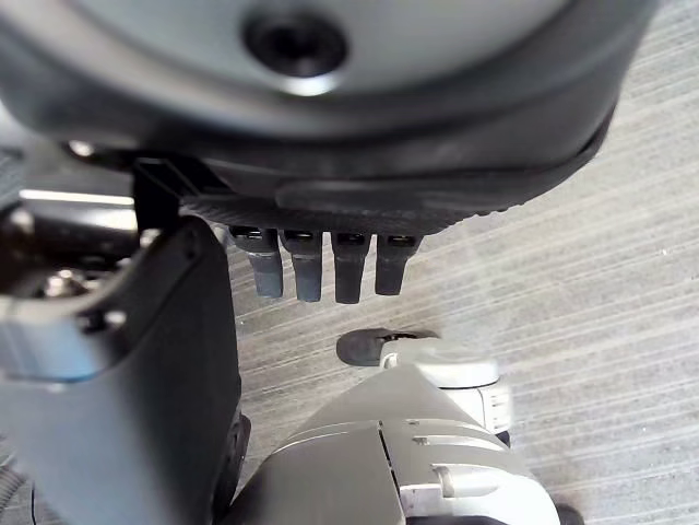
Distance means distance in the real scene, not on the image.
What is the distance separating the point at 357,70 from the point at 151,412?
59mm

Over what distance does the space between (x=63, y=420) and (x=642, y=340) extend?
2.301 feet

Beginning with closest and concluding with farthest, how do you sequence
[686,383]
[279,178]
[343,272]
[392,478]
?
[279,178]
[392,478]
[343,272]
[686,383]

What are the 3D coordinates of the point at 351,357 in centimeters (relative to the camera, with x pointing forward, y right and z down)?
(62.1, 0.4, 15.7)

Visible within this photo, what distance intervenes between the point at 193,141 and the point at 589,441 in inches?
28.06

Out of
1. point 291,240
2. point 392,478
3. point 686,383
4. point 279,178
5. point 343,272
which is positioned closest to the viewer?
point 279,178

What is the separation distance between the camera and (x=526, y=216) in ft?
1.876

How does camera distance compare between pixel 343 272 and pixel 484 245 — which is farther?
pixel 484 245

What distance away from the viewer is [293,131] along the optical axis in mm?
52

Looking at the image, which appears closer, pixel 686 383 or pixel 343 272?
pixel 343 272

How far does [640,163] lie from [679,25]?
0.232 meters

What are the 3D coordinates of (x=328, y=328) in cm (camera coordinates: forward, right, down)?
(67.3, -4.2, 11.2)

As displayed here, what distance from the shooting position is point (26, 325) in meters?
0.040

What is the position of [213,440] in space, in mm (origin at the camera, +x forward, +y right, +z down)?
(67, -28, 34)

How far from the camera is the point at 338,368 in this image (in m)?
0.664

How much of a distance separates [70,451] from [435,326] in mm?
608

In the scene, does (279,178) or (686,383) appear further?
(686,383)

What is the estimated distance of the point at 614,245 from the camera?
0.536 metres

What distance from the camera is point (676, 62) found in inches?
20.18

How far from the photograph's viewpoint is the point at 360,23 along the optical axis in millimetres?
42

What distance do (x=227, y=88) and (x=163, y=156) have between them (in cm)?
1.7

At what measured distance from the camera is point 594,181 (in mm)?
545

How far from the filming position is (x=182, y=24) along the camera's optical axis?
4.0 centimetres
